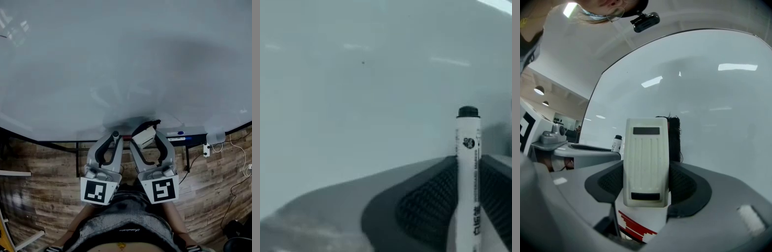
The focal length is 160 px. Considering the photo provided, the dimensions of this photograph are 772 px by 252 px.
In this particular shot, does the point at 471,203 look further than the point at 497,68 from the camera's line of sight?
No

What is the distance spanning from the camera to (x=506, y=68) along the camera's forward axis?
158 millimetres

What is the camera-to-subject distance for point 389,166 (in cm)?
14.9

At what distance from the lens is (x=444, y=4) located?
14.3 centimetres

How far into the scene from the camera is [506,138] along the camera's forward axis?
16.2 cm

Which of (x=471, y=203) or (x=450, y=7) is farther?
(x=450, y=7)

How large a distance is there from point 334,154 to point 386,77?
0.07 metres

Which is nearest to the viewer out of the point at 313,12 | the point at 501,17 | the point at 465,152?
the point at 465,152

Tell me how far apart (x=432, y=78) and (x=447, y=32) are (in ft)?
0.18

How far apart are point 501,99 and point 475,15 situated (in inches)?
4.41

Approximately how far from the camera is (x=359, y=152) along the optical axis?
0.14m

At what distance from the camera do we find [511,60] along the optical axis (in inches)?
6.22

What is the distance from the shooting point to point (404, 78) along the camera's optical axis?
14.5 cm

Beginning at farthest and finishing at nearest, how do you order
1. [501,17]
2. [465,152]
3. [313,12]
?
[501,17], [313,12], [465,152]

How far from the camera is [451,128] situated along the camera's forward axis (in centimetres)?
15.3

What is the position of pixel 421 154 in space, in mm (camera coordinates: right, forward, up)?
(30, 151, -25)

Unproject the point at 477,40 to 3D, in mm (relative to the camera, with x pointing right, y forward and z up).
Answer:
(100, 151, 96)

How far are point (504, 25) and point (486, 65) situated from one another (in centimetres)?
8.0

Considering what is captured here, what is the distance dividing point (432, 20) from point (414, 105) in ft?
0.30

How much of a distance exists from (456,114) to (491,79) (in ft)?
0.21

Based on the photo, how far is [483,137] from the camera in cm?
15.8

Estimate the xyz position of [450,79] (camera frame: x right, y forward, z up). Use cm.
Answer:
(6.1, 15.0, 4.4)

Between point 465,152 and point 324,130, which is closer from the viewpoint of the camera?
point 465,152
